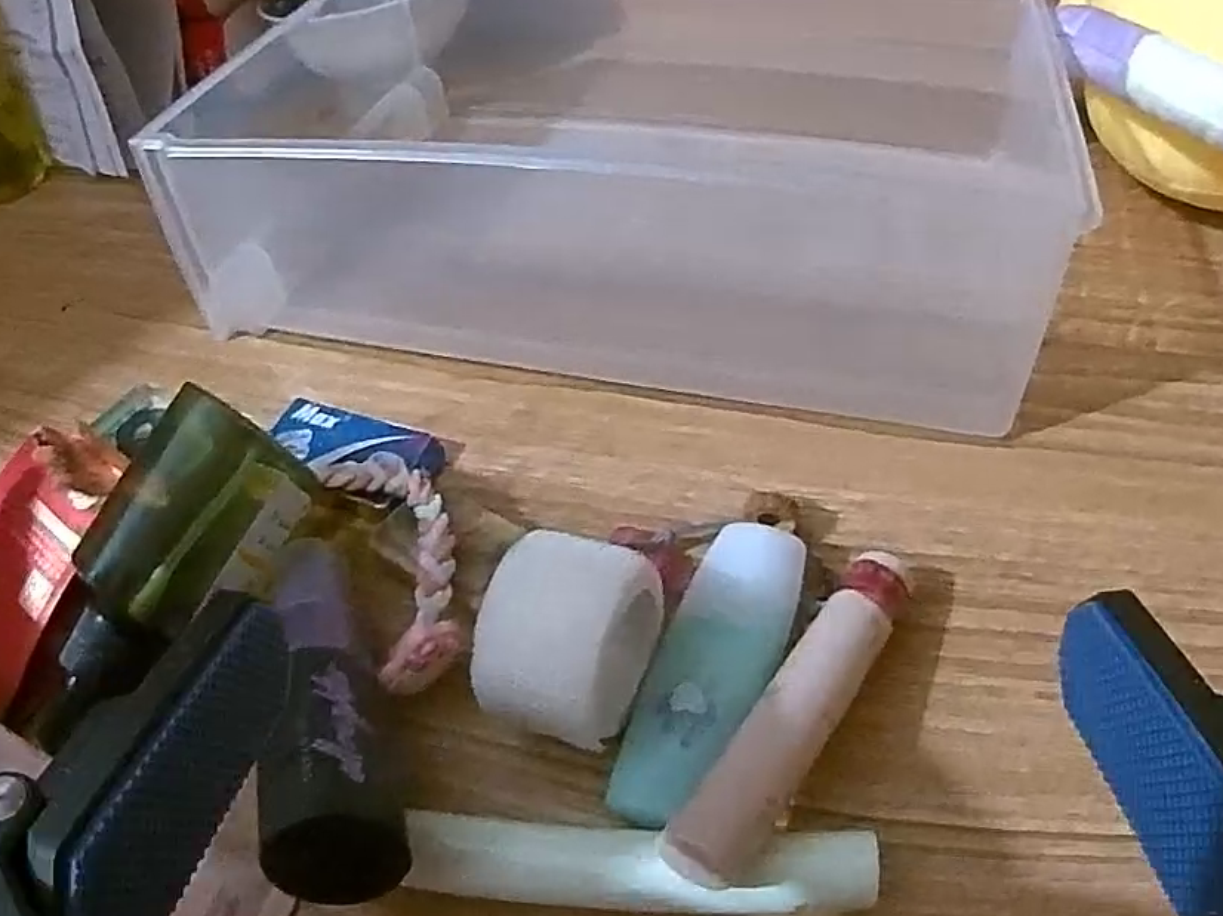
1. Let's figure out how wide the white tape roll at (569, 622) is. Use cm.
3.4 cm.
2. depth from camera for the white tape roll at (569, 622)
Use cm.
15.9 cm.
